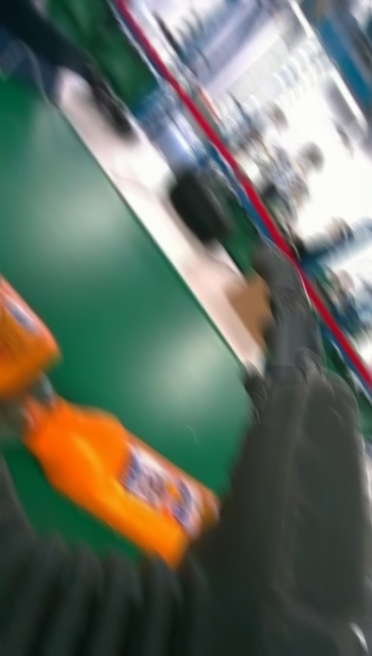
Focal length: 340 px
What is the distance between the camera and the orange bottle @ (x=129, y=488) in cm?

29.4

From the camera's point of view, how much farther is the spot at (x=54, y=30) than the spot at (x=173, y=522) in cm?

27.7

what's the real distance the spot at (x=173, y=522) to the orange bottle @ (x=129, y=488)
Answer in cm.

5.3

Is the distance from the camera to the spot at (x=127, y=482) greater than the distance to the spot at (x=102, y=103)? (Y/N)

N.

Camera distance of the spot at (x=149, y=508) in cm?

29.6

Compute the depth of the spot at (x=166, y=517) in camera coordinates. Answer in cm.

30.1

